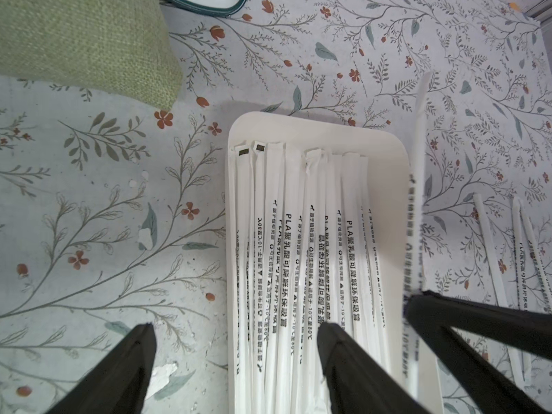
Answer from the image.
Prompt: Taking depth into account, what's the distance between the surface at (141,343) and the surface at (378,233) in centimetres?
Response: approx. 24.2cm

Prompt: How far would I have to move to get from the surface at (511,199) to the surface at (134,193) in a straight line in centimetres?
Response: approx. 51.1cm

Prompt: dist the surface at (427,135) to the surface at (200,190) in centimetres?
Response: approx. 31.1cm

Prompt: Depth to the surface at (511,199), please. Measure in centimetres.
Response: approx. 39.8cm

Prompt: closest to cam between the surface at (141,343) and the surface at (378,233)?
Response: the surface at (141,343)

